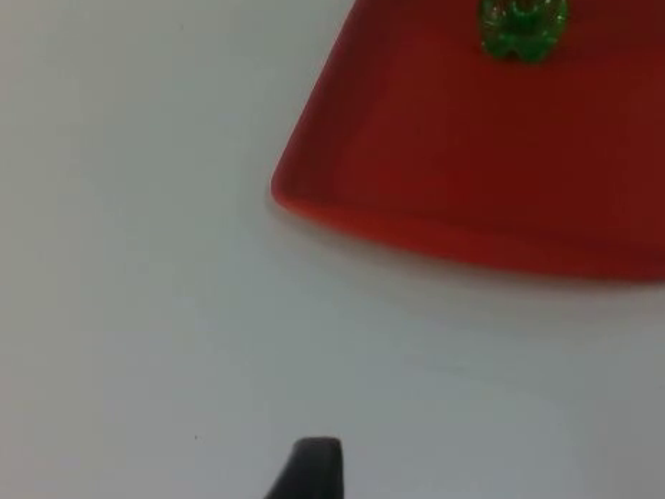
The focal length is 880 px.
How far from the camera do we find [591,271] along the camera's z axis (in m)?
0.47

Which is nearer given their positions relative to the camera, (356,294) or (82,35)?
(356,294)

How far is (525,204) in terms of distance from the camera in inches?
20.54

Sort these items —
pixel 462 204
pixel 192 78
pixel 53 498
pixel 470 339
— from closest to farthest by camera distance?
1. pixel 53 498
2. pixel 470 339
3. pixel 462 204
4. pixel 192 78

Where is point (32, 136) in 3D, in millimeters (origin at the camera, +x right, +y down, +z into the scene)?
(-197, -74, 589)

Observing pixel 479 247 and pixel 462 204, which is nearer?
pixel 479 247

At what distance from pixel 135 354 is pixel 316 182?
15.0 centimetres

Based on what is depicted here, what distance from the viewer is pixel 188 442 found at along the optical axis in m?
0.44

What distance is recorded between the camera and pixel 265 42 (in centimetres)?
64.3

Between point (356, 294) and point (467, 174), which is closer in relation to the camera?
point (356, 294)

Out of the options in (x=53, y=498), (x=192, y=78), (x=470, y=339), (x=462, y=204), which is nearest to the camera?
(x=53, y=498)

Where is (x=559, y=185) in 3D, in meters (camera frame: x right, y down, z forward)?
(0.138, -0.039, 0.530)

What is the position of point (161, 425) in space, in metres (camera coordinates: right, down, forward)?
(-0.086, 0.088, 0.445)

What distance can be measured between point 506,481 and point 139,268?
0.24 m

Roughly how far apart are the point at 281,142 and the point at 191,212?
3.12 inches

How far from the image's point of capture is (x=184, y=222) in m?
0.53

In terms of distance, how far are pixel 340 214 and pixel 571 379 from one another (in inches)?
6.08

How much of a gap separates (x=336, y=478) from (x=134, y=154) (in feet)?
1.62

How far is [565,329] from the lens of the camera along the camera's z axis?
1.532 feet

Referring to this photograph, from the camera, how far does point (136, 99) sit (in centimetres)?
60.9

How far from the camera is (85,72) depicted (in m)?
0.63

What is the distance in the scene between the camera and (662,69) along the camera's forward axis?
59.2cm

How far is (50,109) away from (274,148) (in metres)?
0.16
